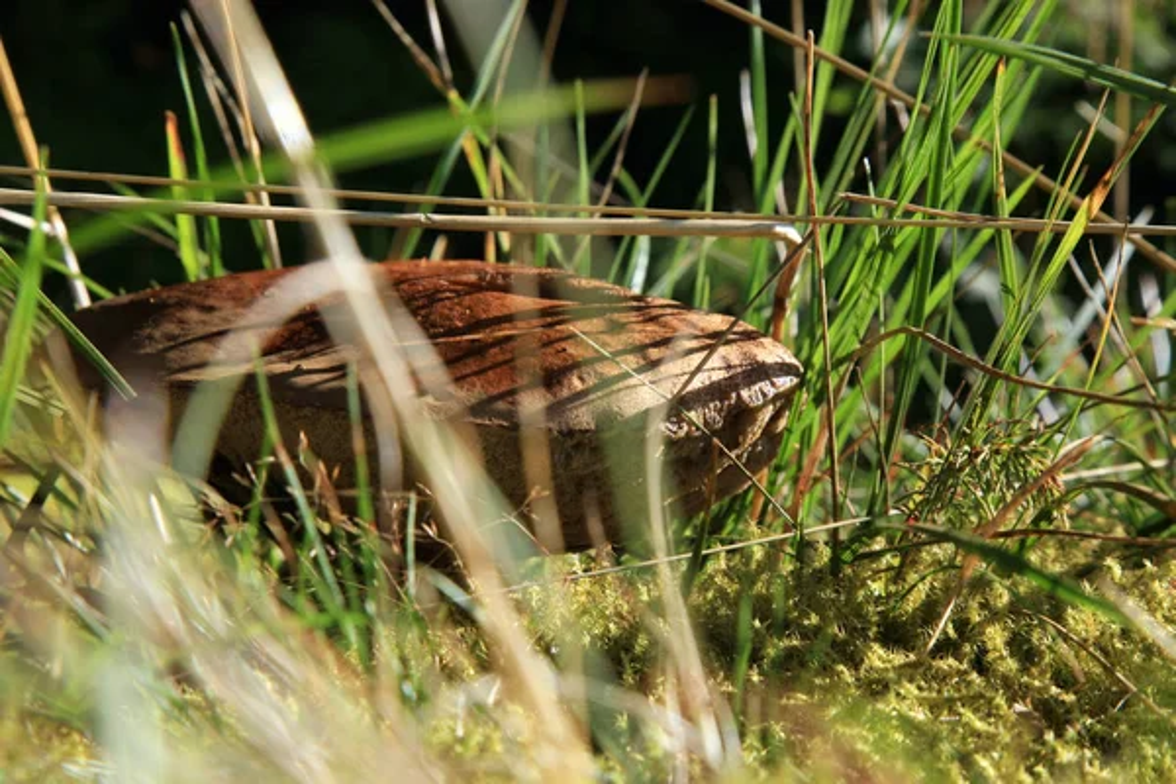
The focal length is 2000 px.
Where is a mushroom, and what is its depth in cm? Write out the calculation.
Location: (490, 379)
Edge pixels: (79, 326), (784, 414)
Apparent size = √((784 − 79)² + (414 − 326)²) = 710 px
True size ≈ 13.5 cm
Distance from the camera = focal length × true size ÷ apparent size = 2000 × 13.5 ÷ 710 = 38.0 cm
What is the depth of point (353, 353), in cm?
37.0
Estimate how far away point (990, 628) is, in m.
0.38
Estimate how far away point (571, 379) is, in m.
0.37
